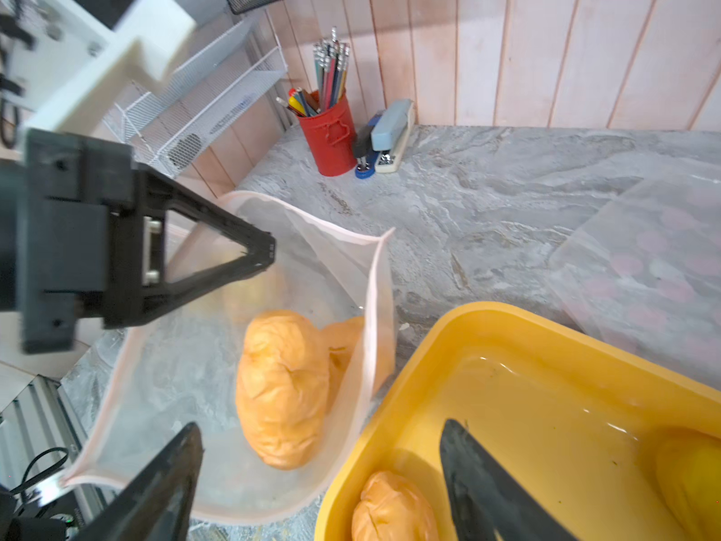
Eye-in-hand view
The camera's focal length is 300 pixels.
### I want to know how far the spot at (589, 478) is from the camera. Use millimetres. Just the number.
258

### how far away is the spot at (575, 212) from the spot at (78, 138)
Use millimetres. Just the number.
475

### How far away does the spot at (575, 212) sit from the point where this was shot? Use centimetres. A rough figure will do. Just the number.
40

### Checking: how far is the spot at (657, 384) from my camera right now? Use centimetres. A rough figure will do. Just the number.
23

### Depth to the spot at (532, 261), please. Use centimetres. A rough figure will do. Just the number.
38

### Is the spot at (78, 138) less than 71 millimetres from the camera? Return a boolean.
false

